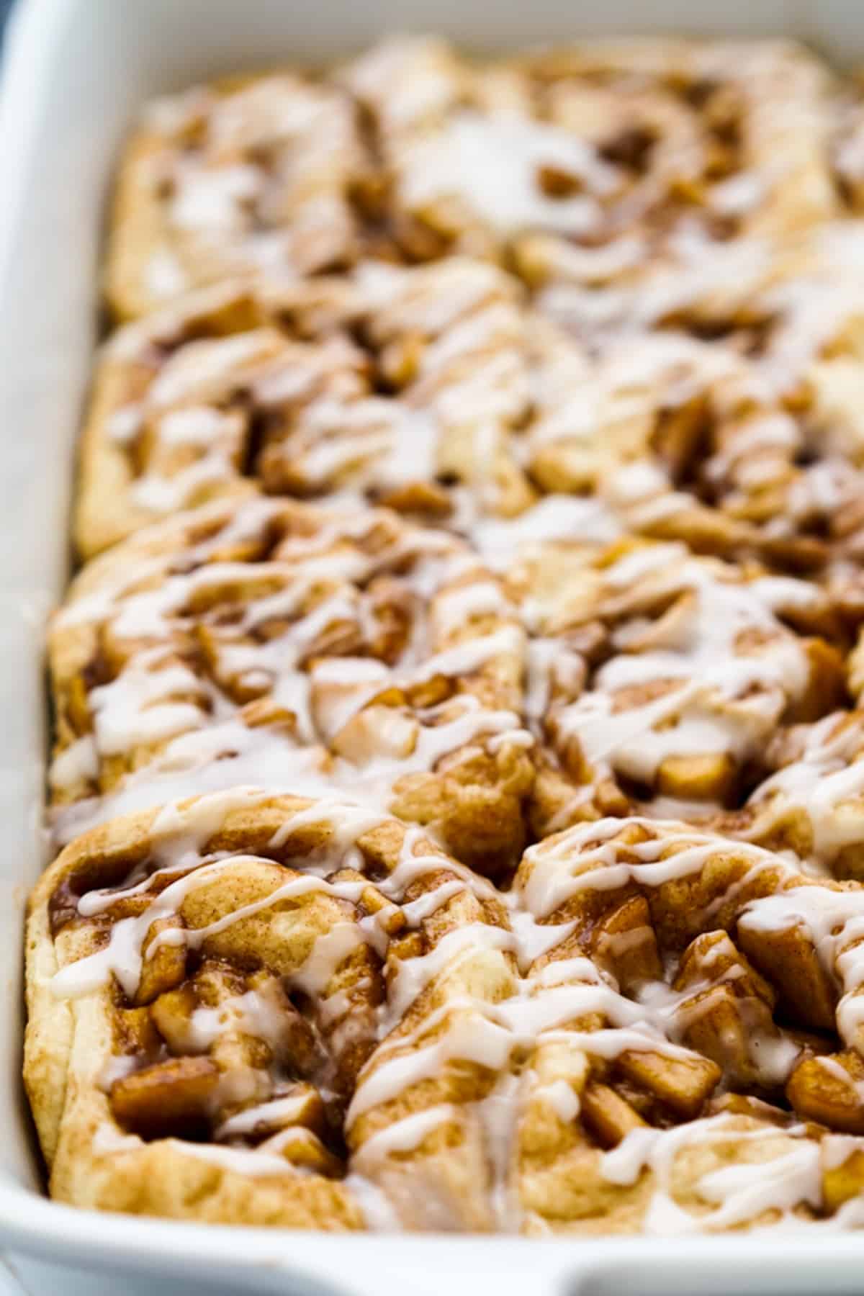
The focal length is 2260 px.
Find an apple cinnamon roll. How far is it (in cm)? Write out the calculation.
Pixel: (294, 673)
Endpoints: (53, 649), (520, 693)
Apparent size = √((520 - 53)² + (693 - 649)²) = 469 px
Physical size ≈ 7.8 cm
Depth = focal length · physical size / apparent size = 2260 · 7.8 / 469 = 37.6 cm
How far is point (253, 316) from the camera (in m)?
0.459
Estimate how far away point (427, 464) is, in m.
0.422
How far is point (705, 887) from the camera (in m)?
0.334
